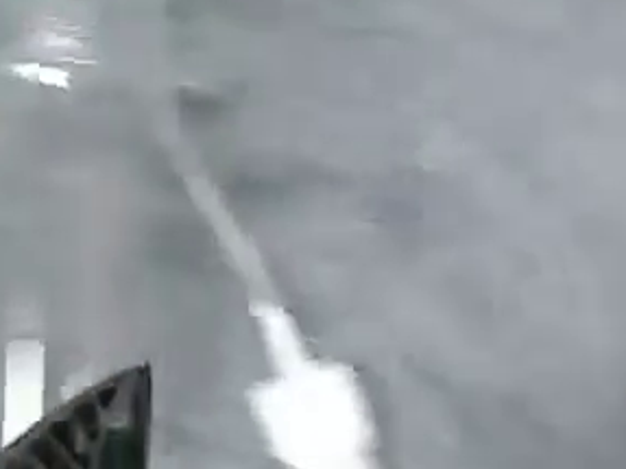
Looking at this photo, what's the depth of the surface at x=572, y=169? No need to be exact. about 25 centimeters
What's the straight distance from the surface at x=432, y=29 over to the surface at x=557, y=354? No need to be exact. about 9 centimeters
What is the depth value of the surface at x=557, y=354? No need to be exact. about 25 centimeters
I'd like to know the distance between the surface at x=522, y=186 and the surface at x=365, y=166. No need to be exact. about 4 centimeters
What is the depth value of the surface at x=365, y=166? No need to be exact. about 25 centimeters
Check: the surface at x=522, y=186 nearer than 60 centimeters to camera? Answer yes or no. yes
How far does the surface at x=432, y=29 lie from the point of view of this shot? No need to be exact. about 25 centimeters
